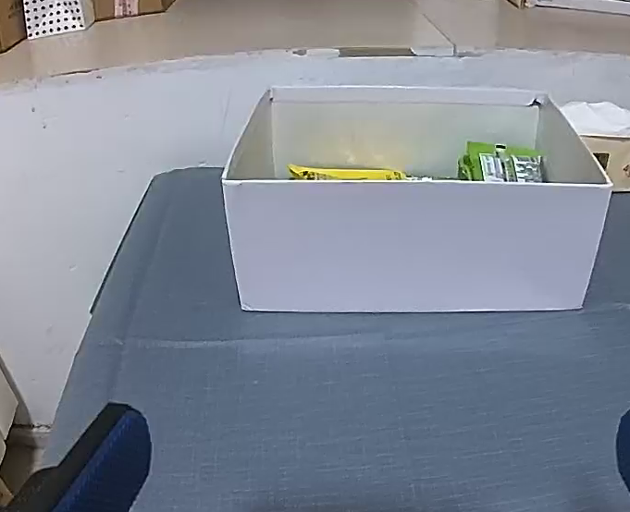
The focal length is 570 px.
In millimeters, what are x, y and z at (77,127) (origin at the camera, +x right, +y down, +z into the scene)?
(-307, -160, 670)

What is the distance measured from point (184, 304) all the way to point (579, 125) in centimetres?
43.6

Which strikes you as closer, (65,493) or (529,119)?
(65,493)

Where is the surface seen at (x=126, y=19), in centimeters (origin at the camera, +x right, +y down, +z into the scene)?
(-33.3, -39.7, 87.9)

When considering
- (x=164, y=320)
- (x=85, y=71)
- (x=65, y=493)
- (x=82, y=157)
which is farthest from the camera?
(x=82, y=157)

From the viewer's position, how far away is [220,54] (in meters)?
0.642

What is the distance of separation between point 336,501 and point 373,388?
3.71 inches

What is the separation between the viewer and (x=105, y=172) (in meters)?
0.708

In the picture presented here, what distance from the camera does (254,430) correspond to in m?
0.366

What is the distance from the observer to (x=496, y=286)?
42.9 centimetres

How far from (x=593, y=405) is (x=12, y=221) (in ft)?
2.491

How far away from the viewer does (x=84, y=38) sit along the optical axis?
79.3cm

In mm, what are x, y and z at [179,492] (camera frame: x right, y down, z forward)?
(-88, 146, 326)

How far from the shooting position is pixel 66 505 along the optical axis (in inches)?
3.20

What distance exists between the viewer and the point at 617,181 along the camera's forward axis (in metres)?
0.581

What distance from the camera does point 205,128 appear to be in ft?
2.237

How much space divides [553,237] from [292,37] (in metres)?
0.446

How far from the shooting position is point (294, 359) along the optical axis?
1.365ft

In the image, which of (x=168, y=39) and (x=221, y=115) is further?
(x=168, y=39)

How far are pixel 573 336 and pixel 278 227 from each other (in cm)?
24.4

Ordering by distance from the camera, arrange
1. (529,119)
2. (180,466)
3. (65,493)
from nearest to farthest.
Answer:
(65,493), (180,466), (529,119)

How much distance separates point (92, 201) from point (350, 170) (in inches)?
14.45

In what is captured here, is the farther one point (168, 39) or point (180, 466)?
point (168, 39)
